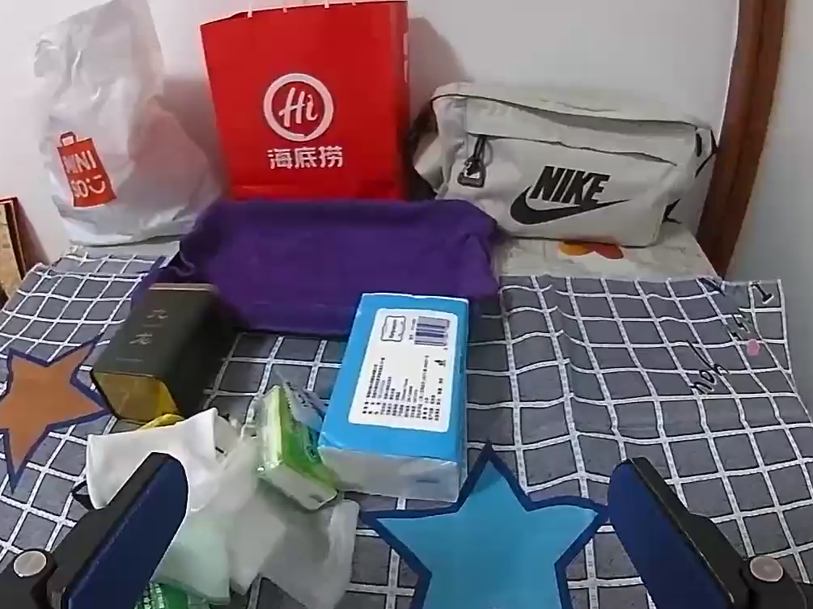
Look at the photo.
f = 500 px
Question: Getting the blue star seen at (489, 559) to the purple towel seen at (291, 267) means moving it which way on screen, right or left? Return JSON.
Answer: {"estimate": "left"}

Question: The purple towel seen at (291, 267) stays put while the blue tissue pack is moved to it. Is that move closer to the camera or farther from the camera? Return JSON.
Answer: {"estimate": "farther"}

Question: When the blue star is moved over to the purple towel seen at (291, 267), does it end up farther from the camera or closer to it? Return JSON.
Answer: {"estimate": "farther"}

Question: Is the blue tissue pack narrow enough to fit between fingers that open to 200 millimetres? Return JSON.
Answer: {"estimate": true}

